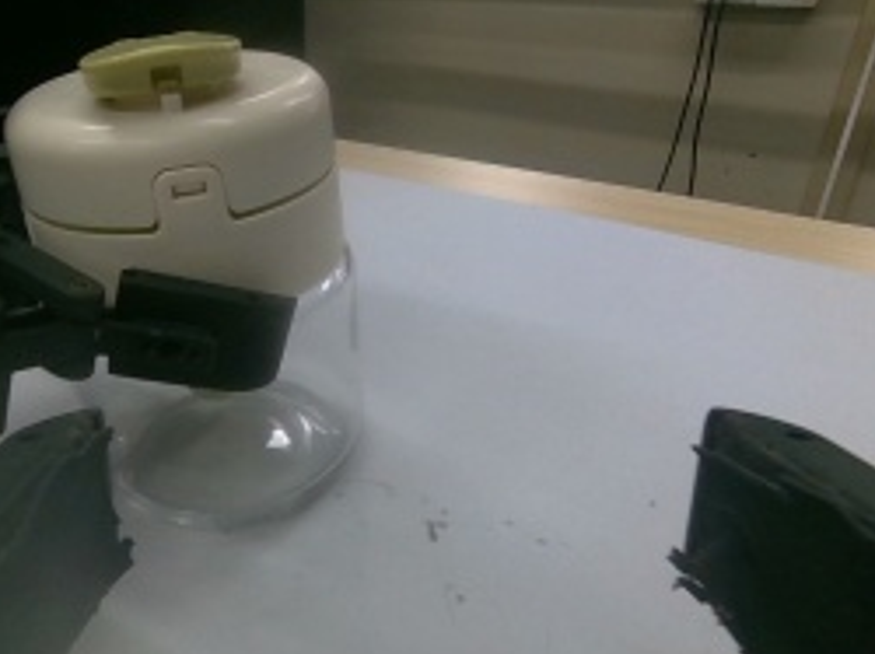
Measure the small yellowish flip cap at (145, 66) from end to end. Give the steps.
Physical span: about 3.1 cm
Opposite edges: (85, 73), (239, 56)
Span in the image = sqrt((239 - 85)^2 + (73 - 56)^2) = 155 px
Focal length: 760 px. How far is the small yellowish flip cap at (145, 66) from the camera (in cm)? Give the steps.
Distance = focal length * physical span / span in the image = 760 * 3.1 / 155 = 15.2 cm
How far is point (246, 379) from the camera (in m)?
0.17
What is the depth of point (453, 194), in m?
0.41
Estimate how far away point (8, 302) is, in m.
0.15
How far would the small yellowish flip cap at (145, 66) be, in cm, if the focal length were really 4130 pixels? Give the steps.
Distance = focal length * physical span / span in the image = 4130 * 3.1 / 155 = 82.6 cm
